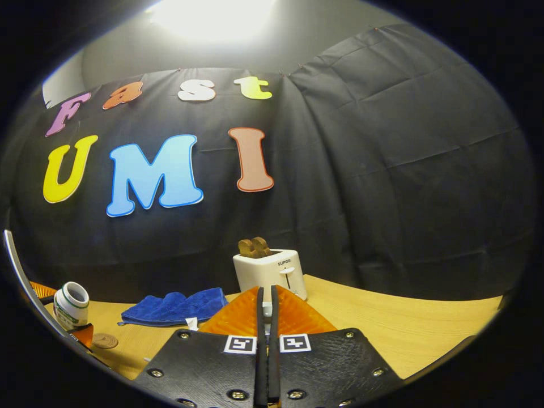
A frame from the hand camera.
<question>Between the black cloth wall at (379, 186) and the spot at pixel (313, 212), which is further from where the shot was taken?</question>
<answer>spot at pixel (313, 212)</answer>
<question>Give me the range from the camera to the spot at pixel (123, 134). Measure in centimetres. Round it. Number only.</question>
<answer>51</answer>
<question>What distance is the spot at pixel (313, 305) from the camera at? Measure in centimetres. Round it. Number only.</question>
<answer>35</answer>
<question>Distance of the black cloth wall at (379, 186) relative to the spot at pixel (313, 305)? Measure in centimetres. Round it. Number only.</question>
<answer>41</answer>
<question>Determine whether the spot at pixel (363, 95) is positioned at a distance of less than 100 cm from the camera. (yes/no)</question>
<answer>Yes.</answer>
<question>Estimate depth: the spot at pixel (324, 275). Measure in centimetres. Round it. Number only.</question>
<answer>62</answer>
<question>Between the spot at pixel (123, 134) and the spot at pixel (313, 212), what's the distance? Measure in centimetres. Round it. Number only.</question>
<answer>87</answer>
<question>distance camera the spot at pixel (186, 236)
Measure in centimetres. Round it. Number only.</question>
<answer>53</answer>
